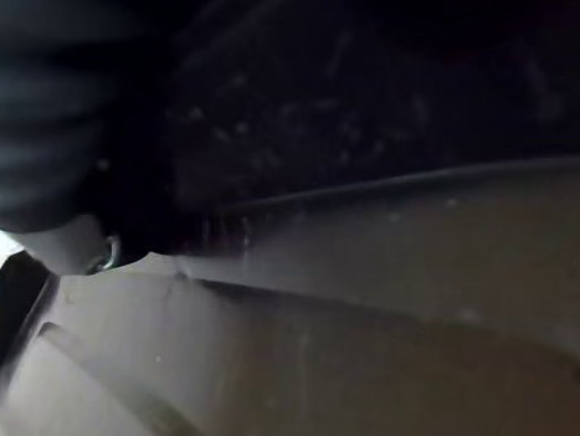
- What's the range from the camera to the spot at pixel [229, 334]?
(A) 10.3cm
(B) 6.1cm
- (A)
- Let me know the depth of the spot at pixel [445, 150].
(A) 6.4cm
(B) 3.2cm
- (A)
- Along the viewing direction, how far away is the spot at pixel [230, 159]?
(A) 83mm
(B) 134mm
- (A)
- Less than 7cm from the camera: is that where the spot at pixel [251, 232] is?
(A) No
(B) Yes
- (A)
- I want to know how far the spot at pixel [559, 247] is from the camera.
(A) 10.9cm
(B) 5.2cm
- (B)
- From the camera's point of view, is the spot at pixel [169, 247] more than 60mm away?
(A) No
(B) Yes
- (B)
